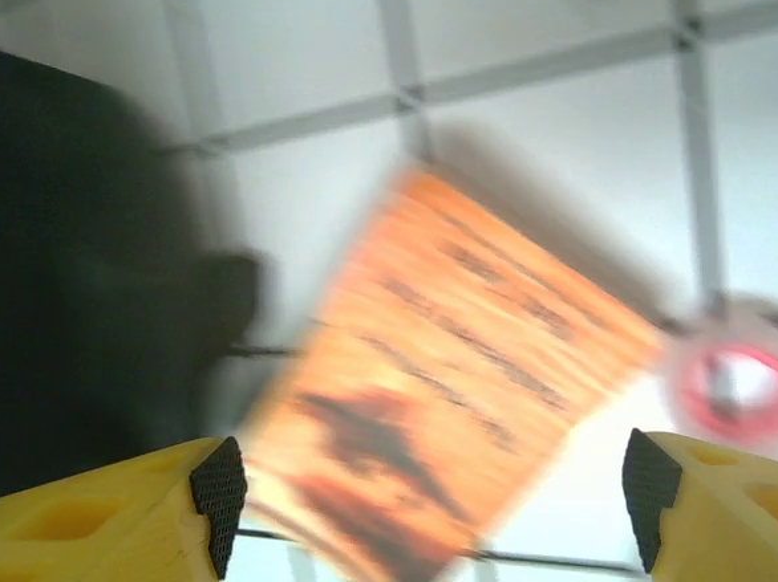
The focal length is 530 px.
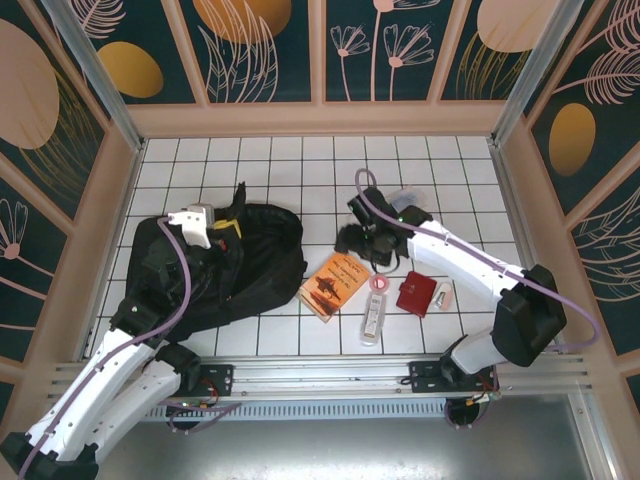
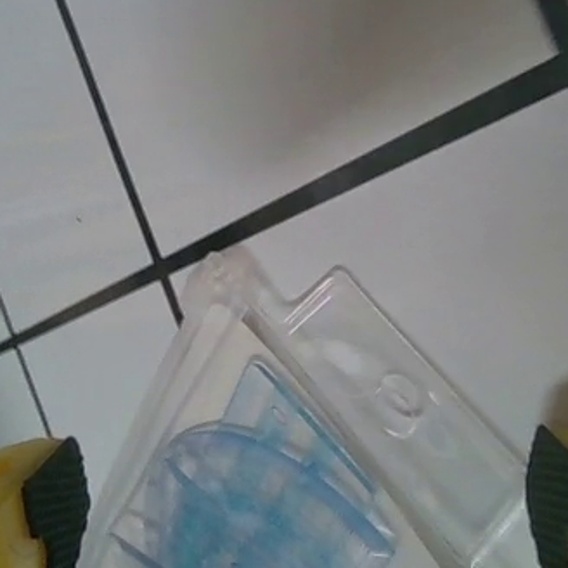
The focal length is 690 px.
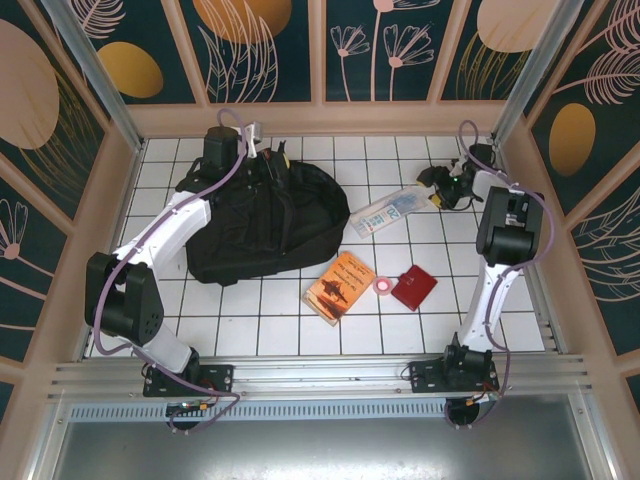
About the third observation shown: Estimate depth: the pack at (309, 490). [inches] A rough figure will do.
5 inches, roughly.
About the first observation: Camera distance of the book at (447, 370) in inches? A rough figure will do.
Roughly 8 inches from the viewpoint.
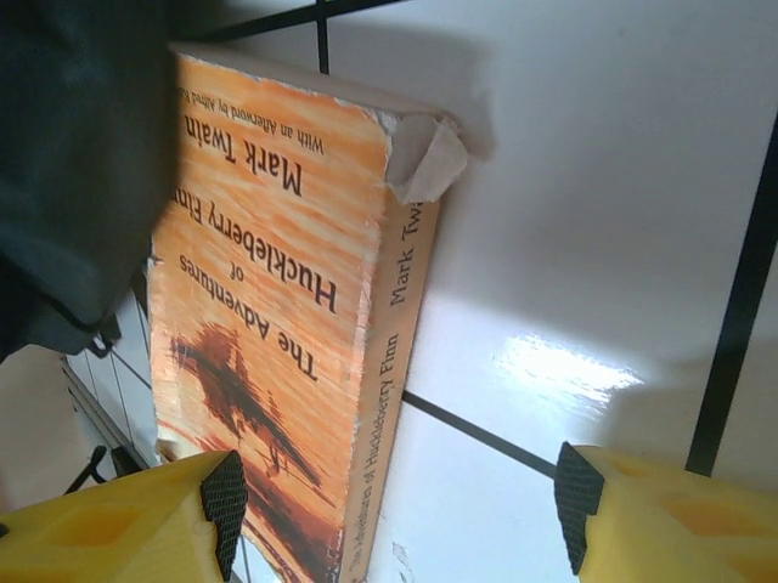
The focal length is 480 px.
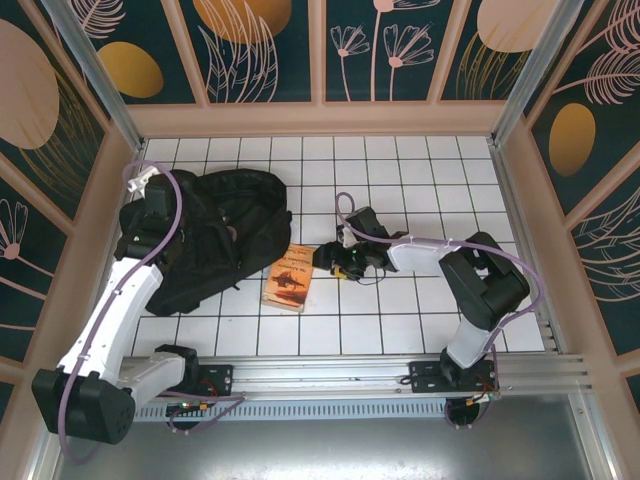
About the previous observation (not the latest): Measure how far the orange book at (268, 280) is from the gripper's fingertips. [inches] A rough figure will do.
I estimate 3 inches.
